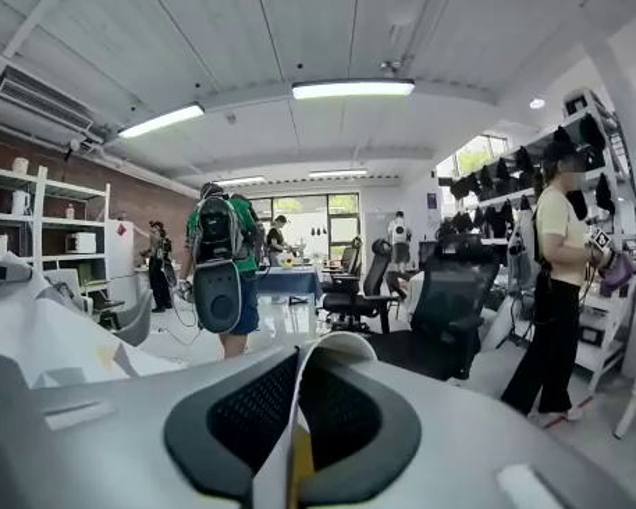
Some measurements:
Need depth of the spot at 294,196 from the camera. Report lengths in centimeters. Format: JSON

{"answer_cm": 492.6}

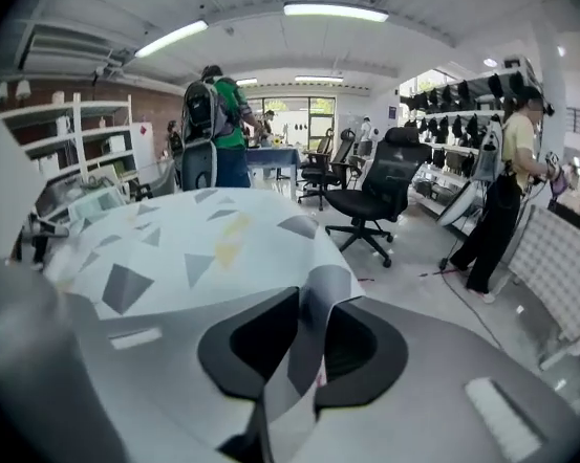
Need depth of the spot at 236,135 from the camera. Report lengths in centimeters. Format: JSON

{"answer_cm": 101.4}

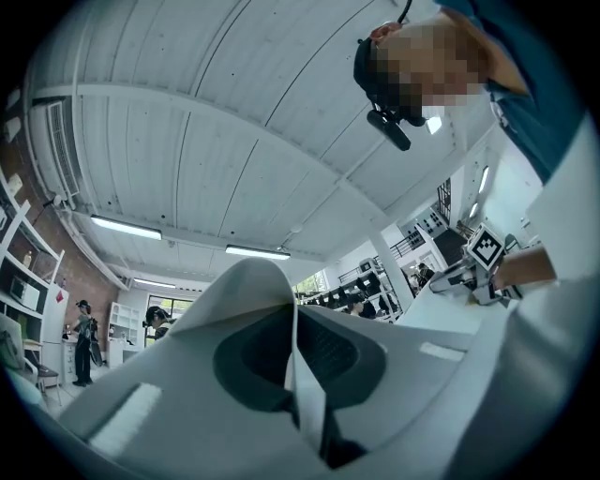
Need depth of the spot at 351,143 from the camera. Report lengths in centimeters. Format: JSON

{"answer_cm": 143.7}

